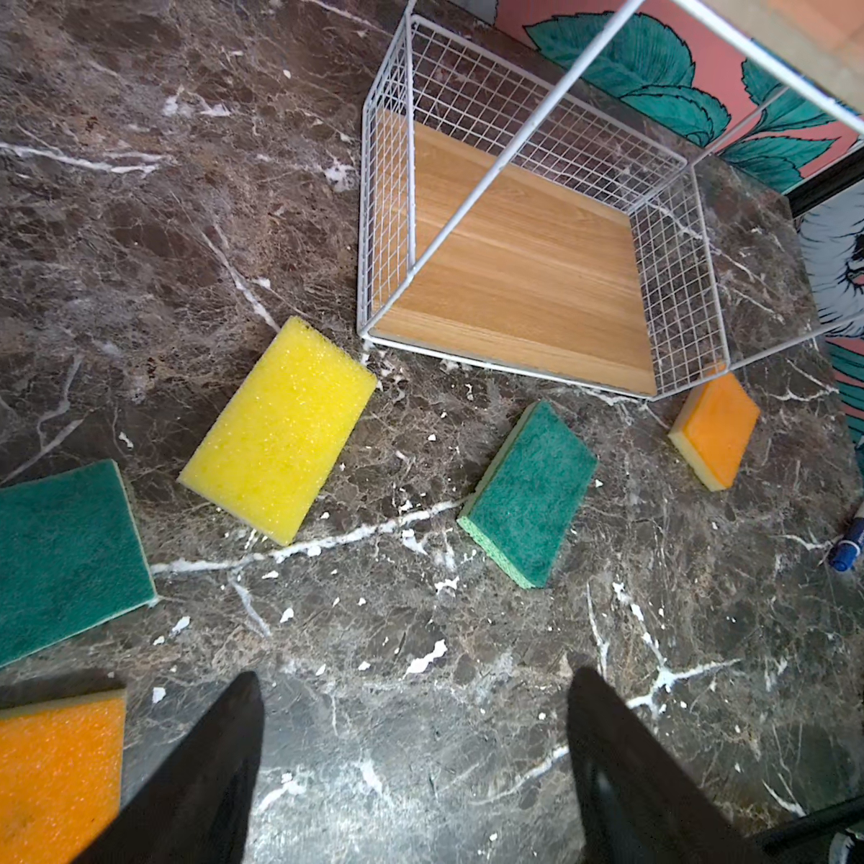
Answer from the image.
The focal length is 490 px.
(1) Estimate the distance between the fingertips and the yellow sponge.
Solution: Close to 209 millimeters.
